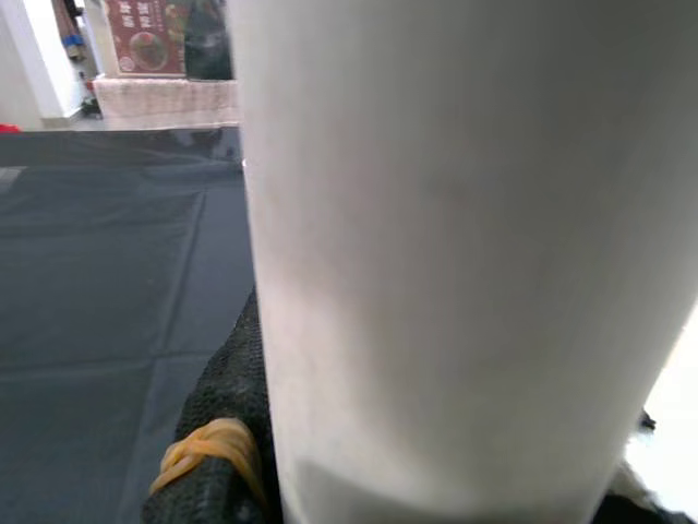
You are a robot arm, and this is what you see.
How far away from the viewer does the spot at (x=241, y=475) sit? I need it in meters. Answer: around 0.061 m
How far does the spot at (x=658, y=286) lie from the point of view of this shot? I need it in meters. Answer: around 0.050 m
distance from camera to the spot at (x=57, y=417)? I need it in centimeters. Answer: around 25.2 cm
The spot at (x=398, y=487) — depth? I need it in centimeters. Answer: around 6.0 cm
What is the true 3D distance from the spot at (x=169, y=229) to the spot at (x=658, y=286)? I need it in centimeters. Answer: around 44.6 cm
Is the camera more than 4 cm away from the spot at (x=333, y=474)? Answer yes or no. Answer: yes
